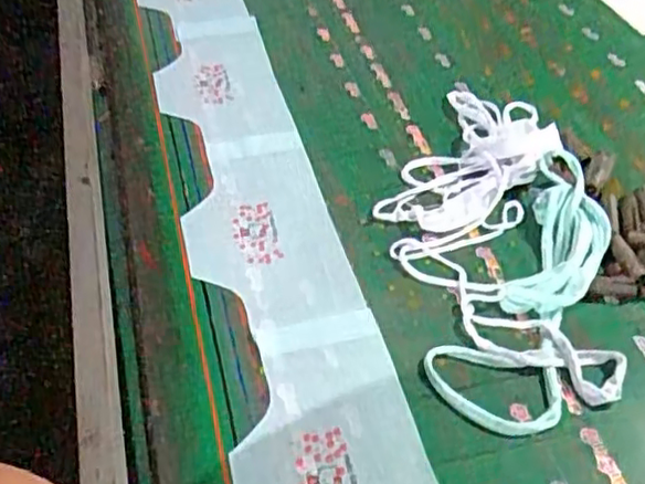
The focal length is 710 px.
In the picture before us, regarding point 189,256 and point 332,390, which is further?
point 189,256

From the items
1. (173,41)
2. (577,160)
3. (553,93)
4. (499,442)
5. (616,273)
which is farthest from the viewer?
(173,41)

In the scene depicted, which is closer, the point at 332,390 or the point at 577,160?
the point at 332,390

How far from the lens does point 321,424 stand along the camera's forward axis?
0.632 m

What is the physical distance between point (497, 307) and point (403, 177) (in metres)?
0.214

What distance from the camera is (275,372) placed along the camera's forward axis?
66.7 cm

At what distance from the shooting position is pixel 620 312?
2.318 ft

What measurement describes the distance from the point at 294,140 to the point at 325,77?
131mm

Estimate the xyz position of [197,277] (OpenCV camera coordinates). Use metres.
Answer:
(-0.133, 0.038, 0.748)

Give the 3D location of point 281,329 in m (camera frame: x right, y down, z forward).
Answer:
(-0.041, 0.087, 0.702)

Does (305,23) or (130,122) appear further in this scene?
(305,23)

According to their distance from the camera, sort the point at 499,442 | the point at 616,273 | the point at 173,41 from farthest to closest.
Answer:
the point at 173,41
the point at 616,273
the point at 499,442

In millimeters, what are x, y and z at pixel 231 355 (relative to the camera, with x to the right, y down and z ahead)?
(-88, 110, 685)

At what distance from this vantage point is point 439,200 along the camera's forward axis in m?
0.825

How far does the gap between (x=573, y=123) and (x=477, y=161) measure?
0.160 meters

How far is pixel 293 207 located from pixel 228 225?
0.260ft

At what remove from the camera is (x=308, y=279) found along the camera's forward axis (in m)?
0.755

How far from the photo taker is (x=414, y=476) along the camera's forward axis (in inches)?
23.31

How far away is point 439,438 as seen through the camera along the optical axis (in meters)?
0.626

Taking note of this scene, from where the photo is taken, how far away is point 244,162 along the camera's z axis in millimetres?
857

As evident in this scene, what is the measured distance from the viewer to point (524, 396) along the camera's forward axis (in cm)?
65.0

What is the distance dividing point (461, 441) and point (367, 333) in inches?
5.35
